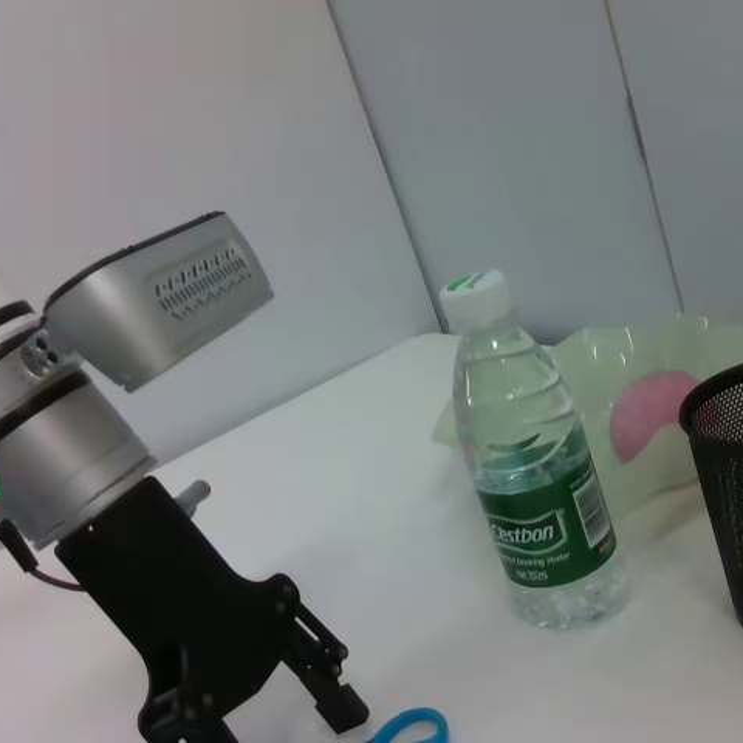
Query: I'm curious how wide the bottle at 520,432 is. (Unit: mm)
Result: 57mm
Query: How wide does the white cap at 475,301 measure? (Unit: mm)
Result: 32mm
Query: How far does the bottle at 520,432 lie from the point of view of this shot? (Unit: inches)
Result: 17.0in
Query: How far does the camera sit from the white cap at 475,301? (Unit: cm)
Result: 41.5cm
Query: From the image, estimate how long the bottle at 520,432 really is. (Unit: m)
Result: 0.180m
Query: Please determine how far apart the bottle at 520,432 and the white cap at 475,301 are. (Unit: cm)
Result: 6.5cm
